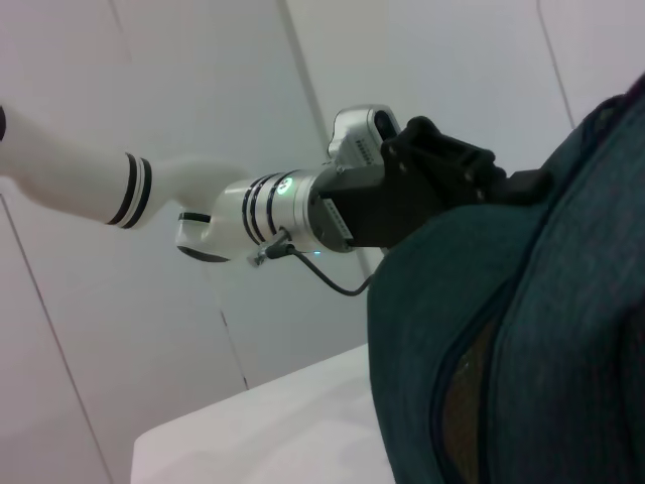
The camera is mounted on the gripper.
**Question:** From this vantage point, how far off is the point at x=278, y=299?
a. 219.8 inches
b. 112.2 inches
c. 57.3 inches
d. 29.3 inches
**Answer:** c

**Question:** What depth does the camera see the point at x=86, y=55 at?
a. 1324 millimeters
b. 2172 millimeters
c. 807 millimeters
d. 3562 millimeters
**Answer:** a

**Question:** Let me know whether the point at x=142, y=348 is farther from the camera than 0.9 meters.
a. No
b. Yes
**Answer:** b

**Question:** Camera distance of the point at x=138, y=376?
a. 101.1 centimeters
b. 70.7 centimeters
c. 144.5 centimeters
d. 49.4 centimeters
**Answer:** c

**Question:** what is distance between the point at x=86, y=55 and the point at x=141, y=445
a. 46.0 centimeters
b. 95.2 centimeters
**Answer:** b

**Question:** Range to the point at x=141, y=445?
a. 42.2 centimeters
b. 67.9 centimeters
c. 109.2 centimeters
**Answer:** b

